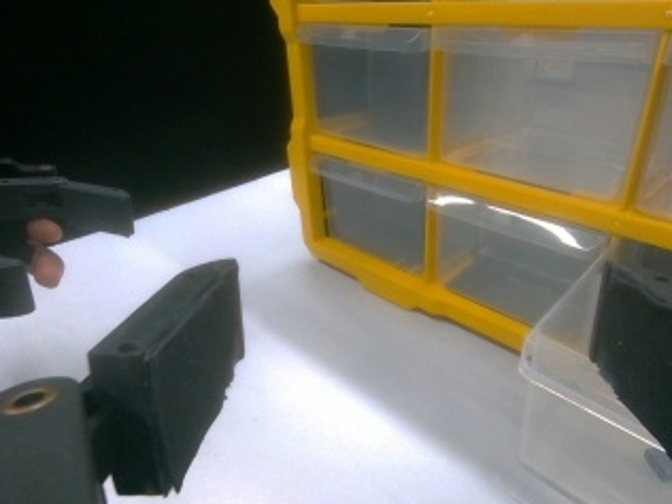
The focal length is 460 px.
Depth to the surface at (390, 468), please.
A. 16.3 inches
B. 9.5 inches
B.
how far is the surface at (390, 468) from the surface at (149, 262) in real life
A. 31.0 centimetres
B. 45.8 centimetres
A.
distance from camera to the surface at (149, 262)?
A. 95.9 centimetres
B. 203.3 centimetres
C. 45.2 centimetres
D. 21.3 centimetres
C.
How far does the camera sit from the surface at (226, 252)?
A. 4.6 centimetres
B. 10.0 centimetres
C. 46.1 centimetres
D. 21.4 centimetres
C.
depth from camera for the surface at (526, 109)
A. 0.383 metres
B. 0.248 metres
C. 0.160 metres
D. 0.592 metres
B.
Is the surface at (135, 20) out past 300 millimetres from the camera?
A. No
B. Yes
B.
